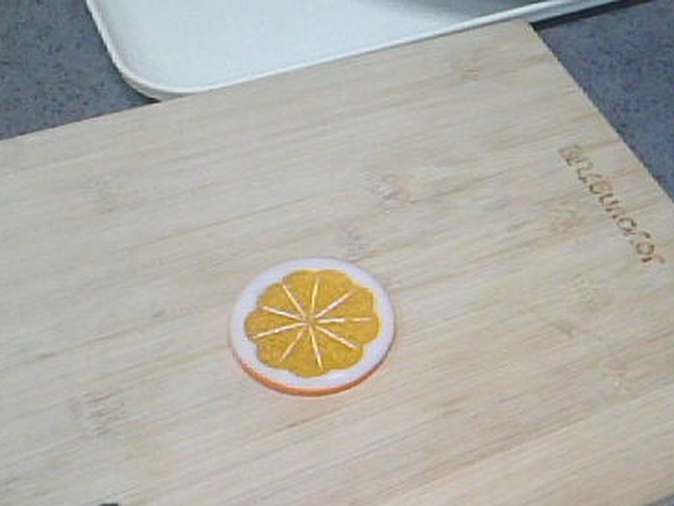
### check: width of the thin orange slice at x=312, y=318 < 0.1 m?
yep

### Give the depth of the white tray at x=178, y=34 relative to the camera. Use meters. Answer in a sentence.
Seen from the camera, the white tray at x=178, y=34 lies at a depth of 0.419 m.

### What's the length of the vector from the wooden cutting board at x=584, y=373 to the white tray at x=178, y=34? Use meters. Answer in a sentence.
A string stretched from the wooden cutting board at x=584, y=373 to the white tray at x=178, y=34 would measure 0.255 m.

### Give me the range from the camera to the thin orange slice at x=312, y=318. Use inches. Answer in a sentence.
From where the picture was taken, the thin orange slice at x=312, y=318 is about 12.5 in away.

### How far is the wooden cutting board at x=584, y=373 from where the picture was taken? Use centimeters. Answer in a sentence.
Along the camera's viewing axis, the wooden cutting board at x=584, y=373 is 31.8 cm out.

